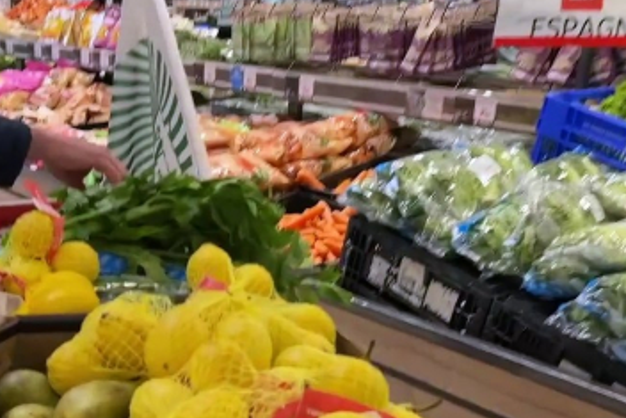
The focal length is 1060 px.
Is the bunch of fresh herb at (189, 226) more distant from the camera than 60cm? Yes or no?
Yes.
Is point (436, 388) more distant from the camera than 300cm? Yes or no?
No.
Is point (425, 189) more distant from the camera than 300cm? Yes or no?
No.
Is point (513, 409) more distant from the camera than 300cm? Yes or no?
No.
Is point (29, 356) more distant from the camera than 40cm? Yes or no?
Yes.
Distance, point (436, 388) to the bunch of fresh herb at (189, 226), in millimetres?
Straight line: 450mm.
